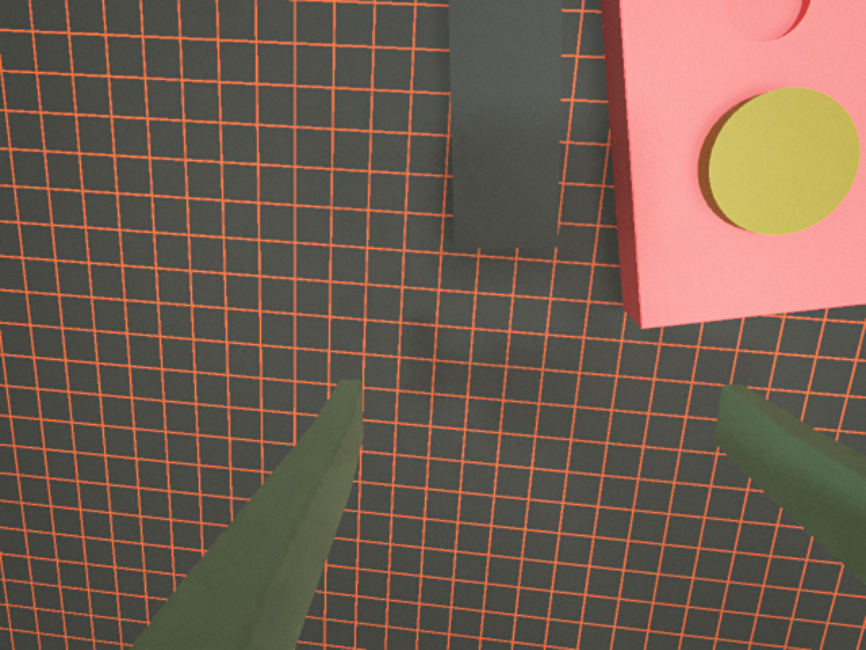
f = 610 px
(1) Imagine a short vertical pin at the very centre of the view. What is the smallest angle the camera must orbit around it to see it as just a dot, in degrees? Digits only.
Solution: 16
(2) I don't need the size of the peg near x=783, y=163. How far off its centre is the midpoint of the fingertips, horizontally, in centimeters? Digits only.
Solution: 9.4
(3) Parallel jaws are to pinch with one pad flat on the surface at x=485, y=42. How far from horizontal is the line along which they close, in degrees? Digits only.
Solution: 90
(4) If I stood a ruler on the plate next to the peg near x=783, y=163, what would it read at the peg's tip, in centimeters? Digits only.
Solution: 1.1
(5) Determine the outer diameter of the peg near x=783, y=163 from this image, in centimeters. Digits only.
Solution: 4.4
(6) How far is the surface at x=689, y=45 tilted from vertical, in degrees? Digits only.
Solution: 90
